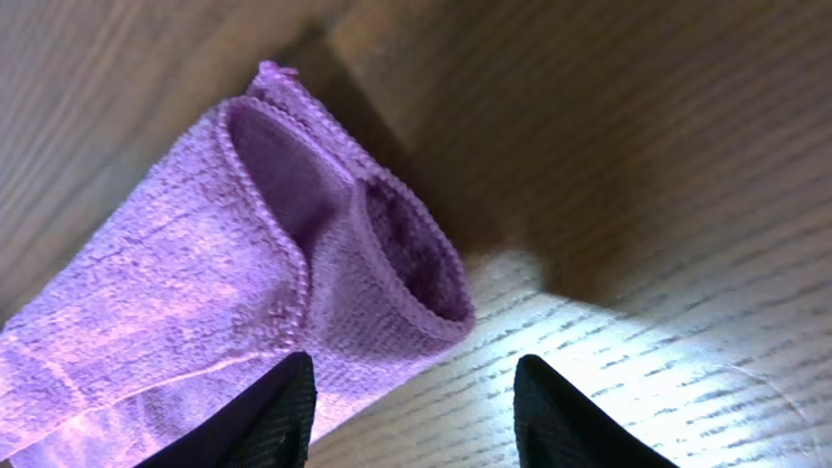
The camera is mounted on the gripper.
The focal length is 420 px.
**Looking at the image, does the cloth at x=269, y=252 sit to the right of the end effector? Answer yes or no.**
No

**Need depth of the cloth at x=269, y=252 from the camera. Roughly is fine.**
About 4 inches from the camera.

